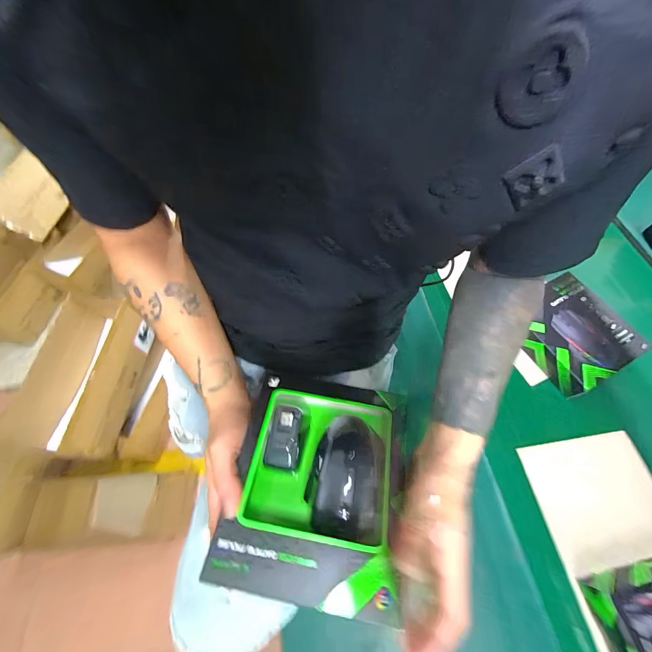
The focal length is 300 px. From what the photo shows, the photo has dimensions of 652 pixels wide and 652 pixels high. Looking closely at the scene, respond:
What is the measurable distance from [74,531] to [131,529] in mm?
185

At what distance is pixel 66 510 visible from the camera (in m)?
1.123

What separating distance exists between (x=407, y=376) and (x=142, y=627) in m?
1.376

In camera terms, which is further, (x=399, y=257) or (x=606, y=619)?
(x=606, y=619)

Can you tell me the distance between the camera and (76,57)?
0.510 ft

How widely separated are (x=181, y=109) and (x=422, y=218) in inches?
5.83

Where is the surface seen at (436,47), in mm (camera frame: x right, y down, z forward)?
(48, -120, 127)

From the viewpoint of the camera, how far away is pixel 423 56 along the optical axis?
0.130 meters

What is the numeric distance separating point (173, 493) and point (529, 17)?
136.3 centimetres

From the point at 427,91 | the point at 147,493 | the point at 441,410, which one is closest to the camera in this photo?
the point at 427,91

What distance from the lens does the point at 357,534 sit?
10.14 inches

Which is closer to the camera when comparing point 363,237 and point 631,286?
point 363,237

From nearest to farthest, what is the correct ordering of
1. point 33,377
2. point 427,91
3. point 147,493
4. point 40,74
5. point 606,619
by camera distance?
point 427,91
point 40,74
point 606,619
point 33,377
point 147,493

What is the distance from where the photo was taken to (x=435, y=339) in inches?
23.11

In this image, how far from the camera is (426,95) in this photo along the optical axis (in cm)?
13.9

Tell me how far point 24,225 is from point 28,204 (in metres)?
0.098

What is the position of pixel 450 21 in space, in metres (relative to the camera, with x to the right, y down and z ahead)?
(0.051, -0.125, 0.121)

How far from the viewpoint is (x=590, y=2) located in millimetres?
113

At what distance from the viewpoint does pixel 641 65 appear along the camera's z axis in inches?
4.83

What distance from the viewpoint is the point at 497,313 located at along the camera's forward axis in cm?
30.4

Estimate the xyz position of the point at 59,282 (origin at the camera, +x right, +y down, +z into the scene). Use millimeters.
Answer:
(-1171, -191, 1338)

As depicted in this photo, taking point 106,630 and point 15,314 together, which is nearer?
point 106,630

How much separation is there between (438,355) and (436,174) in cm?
46.6
